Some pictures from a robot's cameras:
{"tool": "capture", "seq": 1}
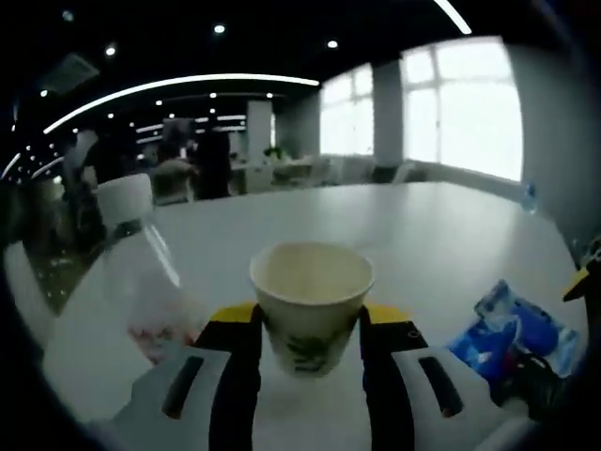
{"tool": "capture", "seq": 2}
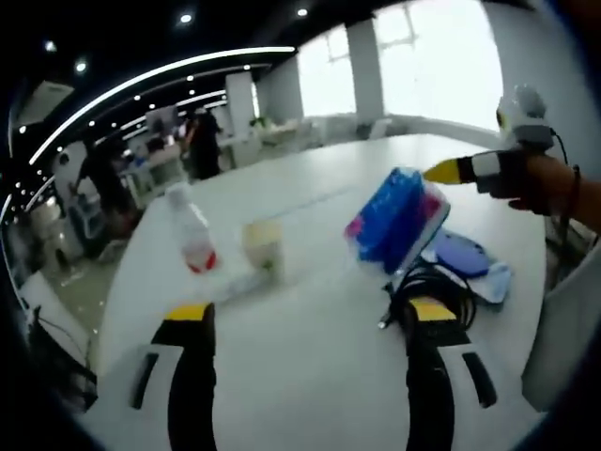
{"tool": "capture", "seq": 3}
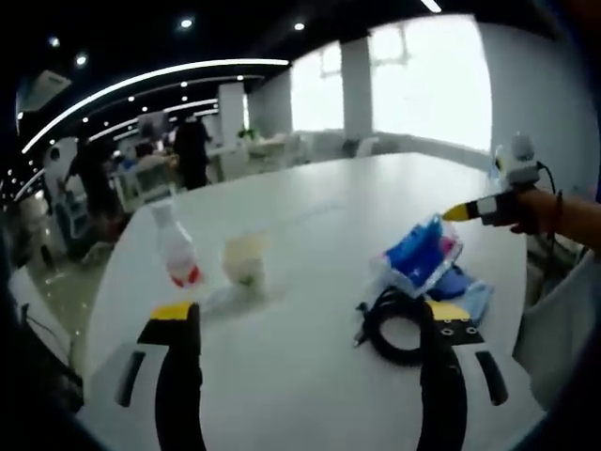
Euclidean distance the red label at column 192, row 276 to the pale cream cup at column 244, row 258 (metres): 0.08
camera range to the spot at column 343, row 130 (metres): 3.13
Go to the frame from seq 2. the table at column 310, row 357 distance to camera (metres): 0.18
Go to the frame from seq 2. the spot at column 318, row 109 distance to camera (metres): 3.72
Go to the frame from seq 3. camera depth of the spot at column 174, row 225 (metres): 0.20
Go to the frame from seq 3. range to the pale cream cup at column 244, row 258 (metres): 0.26
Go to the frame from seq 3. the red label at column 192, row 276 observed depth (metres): 0.22
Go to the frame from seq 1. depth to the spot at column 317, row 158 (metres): 2.52
